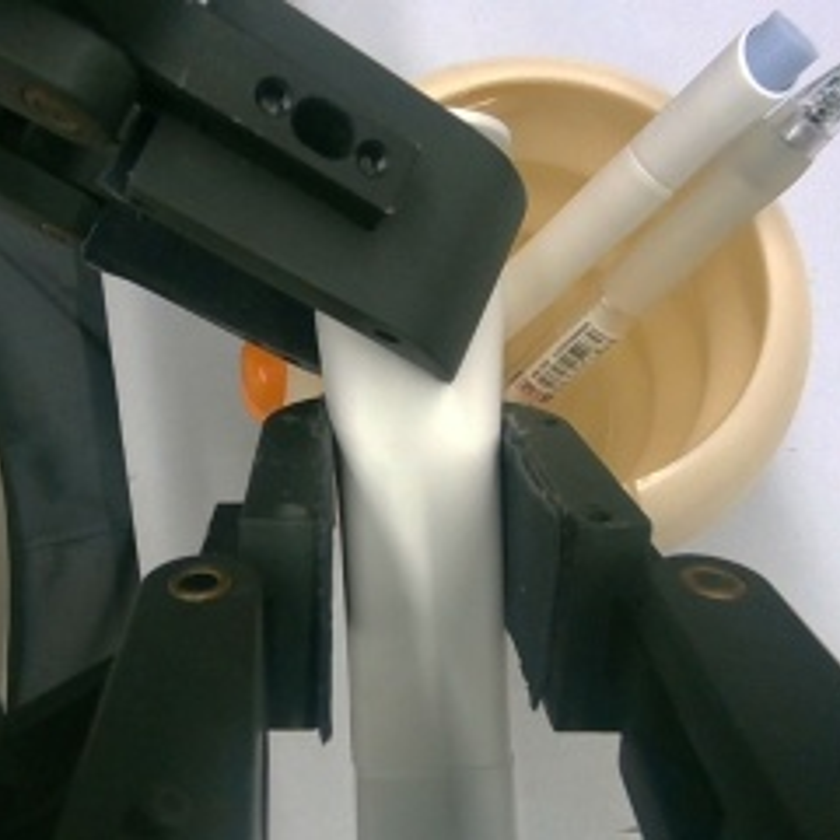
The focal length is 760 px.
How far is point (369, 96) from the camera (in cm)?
7.6
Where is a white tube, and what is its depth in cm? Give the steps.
Pixel: (411, 421)
Opposite edges: (349, 570), (500, 567)
Span in pixels = sqrt((500 - 349)^2 + (570 - 567)^2) = 151 px
Physical span: about 1.8 cm
Depth = focal length * physical span / span in pixels = 760 * 1.8 / 151 = 9.1 cm
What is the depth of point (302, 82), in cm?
7.2
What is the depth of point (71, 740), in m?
0.065
